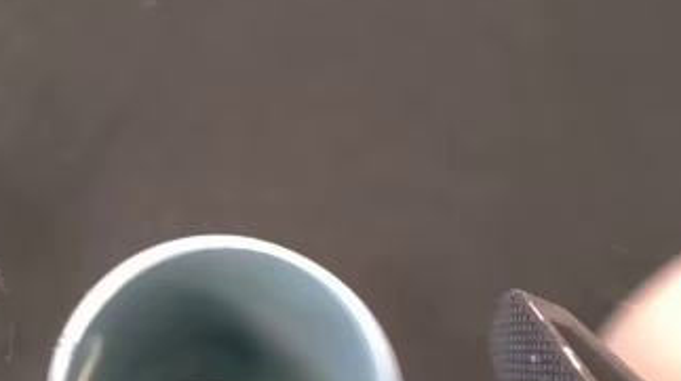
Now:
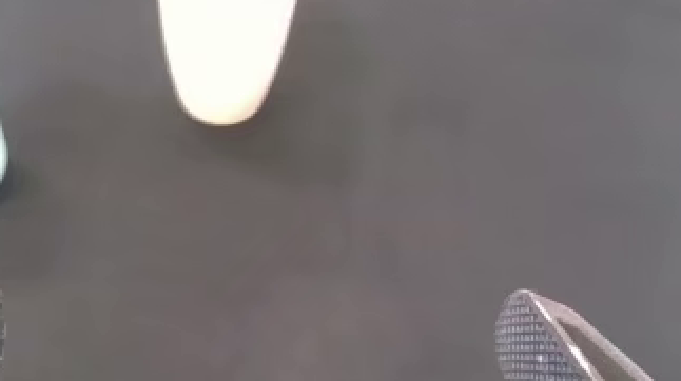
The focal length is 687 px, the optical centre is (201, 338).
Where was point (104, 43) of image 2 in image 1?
[467, 210]
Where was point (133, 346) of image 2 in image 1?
out of view
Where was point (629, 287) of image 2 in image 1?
out of view
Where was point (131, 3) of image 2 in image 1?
[519, 130]
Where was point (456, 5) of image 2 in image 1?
out of view
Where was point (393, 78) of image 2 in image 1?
out of view
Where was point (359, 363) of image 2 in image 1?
out of view
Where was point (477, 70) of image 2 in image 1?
out of view
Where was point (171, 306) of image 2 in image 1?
out of view
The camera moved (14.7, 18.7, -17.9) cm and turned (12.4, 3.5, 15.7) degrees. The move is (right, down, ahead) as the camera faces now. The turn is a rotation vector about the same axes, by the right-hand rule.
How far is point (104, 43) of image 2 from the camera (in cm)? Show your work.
In image 1: (467, 210)
Lens distortion: small
With the camera's turn undone = (467, 210) rotated by (-12.4, -3.5, -15.7) degrees = (391, 301)
Shift in x = 391 - 104 = 287 px
Pixels from centre = 391 - 201 = 190 px
Depth = (focal length * move right - pixels from centre * move ahead) / shift = (687 * 14.7 - 190 * (-17.9)) / 287 = (10098.9 - (-3401)) / 287 = 13499.9 / 287 = 47.0 cm
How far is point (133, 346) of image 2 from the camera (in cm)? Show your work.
In image 1: out of view, so can't triangulate
Depth: about 34.8 cm
